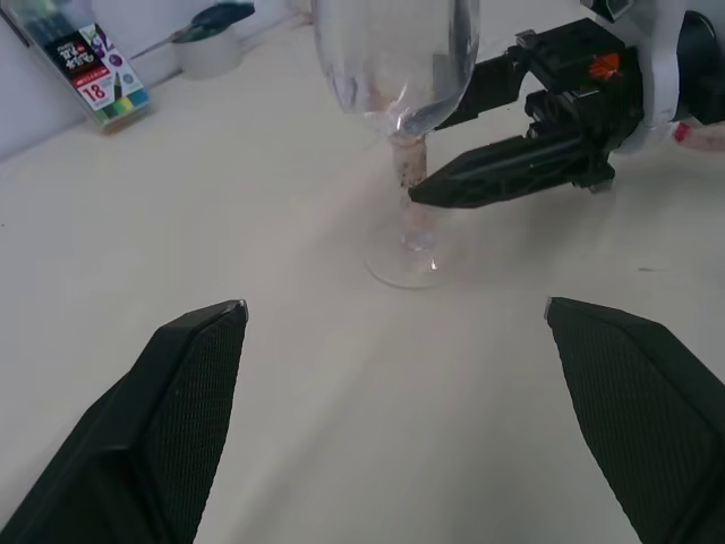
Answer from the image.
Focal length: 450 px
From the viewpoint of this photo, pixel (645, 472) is 70 millimetres away.
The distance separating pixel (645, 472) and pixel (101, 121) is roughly 572 millimetres.
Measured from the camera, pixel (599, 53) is 196 millimetres away.
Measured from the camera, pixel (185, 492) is 69 millimetres away.
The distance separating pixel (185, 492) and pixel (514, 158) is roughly 172 millimetres.
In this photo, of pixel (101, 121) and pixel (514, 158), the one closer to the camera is pixel (514, 158).
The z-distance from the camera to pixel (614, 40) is 198 millimetres.
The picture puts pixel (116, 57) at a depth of 500 millimetres.
